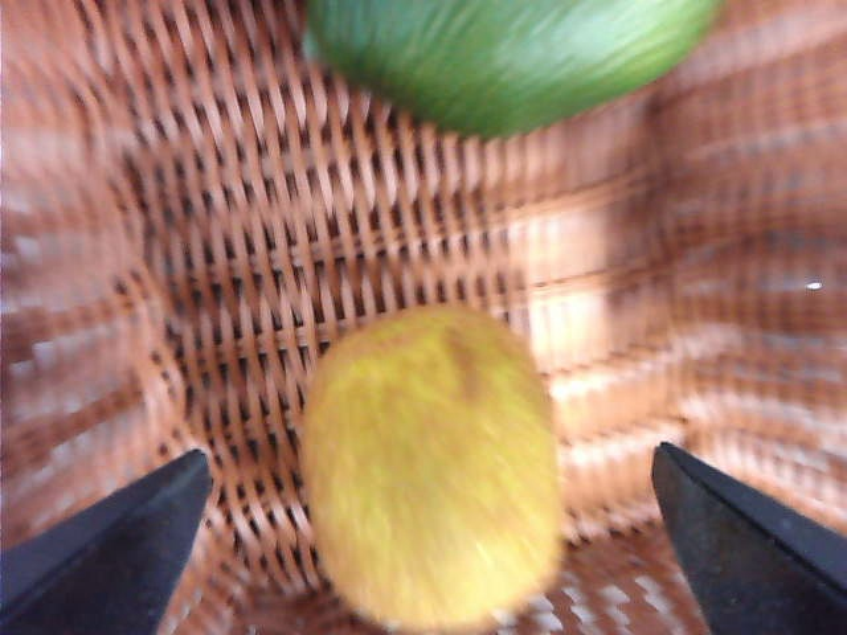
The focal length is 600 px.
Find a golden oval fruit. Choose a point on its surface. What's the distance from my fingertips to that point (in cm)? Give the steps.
Where the fingertips would meet: pixel (438, 462), depth: about 12.3 cm
Golden oval fruit: pixel (430, 465), depth: about 11.0 cm
Forward = object depth - fingertip depth = 11.0 - 12.3 = -1.3 cm
Right of the fingertips: about -0.1 cm
Down from the fingertips: about -0.3 cm
Total distance = sqrt(forward^2 + right^2 + down^2) = sqrt((-1.3)^2 + (-0.1)^2 + (-0.3)^2) = 1.3 cm
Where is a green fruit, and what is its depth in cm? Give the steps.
Location: (510, 54)
Edges: (332, 68), (668, 68)
Size in the image = 668 - 332 = 336 px
Physical size: about 6.4 cm
Distance from the camera = focal length * physical size / size in the image = 600 * 6.4 / 336 = 11.4 cm
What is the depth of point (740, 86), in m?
0.125
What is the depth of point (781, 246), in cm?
12.5
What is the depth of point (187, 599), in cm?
15.6
